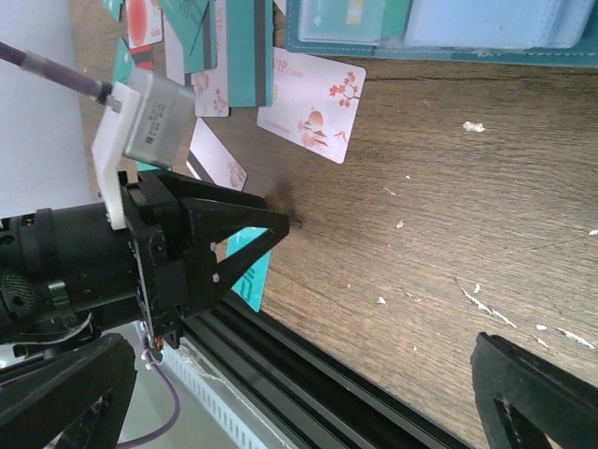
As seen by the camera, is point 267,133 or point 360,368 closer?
point 360,368

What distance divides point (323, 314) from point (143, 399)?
510mm

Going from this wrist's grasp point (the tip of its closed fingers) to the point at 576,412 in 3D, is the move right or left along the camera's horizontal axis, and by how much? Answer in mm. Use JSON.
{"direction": "right", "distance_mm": 45}

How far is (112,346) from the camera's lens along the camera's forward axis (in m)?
0.086

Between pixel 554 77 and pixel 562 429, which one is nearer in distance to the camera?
pixel 562 429

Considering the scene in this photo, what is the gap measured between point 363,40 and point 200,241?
13.1 cm

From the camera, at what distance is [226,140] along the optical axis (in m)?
0.300

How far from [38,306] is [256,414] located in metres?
0.225

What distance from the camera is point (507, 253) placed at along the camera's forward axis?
0.158m

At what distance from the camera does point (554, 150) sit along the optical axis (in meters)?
0.139

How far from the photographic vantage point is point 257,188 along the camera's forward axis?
0.280 m

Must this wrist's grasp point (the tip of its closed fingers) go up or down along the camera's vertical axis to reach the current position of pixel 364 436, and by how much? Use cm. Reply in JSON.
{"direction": "down", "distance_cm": 10.6}

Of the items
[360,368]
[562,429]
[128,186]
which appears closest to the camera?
[562,429]

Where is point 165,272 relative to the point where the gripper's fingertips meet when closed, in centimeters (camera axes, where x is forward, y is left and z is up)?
(8.4, 6.6, 1.1)

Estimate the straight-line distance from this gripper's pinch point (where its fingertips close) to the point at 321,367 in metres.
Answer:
0.187

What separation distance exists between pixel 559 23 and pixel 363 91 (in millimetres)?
92

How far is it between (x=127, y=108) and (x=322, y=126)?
4.29 inches

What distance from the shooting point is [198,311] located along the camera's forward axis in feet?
0.687

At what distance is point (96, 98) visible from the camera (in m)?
0.189

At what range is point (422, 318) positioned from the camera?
7.63 inches

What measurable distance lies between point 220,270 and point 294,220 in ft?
0.213

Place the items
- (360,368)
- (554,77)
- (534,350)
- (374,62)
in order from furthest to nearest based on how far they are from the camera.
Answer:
(360,368) > (374,62) > (534,350) > (554,77)

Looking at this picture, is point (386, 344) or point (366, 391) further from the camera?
point (366, 391)

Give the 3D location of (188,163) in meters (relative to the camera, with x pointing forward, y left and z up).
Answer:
(0.354, 0.106, 0.059)

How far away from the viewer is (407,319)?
0.201 meters

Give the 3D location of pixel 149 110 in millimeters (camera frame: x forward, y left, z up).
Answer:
(171, 69, 54)

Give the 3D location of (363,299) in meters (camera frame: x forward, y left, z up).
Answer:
(0.222, -0.041, -0.046)
